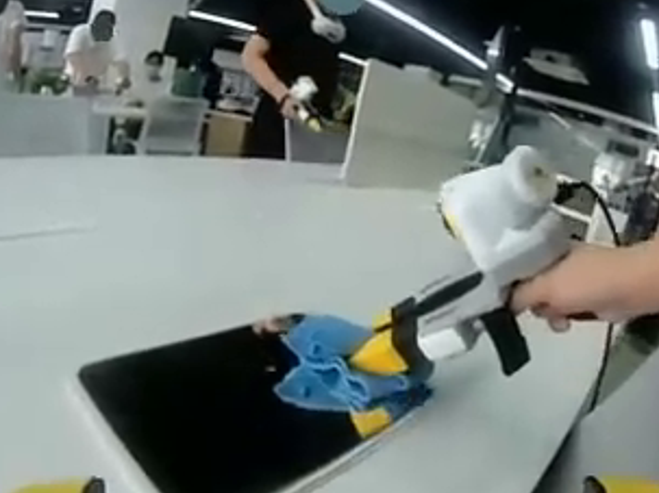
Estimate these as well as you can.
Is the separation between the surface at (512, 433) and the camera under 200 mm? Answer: No.
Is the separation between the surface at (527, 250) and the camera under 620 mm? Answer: Yes.
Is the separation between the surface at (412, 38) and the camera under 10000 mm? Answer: Yes.
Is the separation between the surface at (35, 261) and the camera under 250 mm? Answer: No.
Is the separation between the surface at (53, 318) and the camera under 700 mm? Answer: Yes.
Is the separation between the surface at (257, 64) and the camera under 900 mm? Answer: No.
